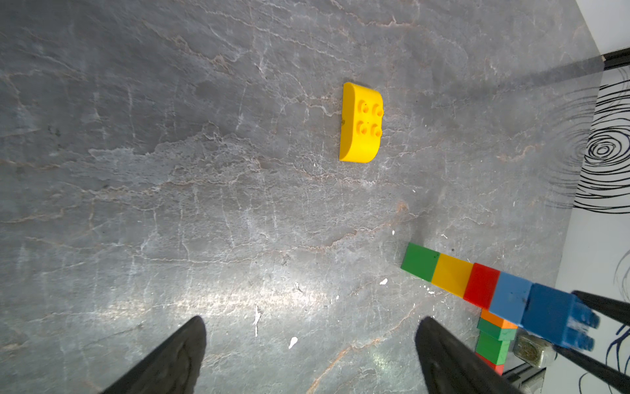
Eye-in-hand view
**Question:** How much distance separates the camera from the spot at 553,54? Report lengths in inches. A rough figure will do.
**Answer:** about 16 inches

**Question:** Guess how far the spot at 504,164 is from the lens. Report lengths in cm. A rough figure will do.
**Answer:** about 36 centimeters

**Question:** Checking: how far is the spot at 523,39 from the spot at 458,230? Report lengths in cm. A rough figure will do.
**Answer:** about 30 centimeters

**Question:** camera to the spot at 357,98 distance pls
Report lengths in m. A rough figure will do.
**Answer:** about 0.18 meters

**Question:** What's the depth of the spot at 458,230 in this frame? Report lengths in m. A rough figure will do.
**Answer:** about 0.31 meters

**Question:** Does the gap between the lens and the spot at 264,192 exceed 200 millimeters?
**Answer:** no

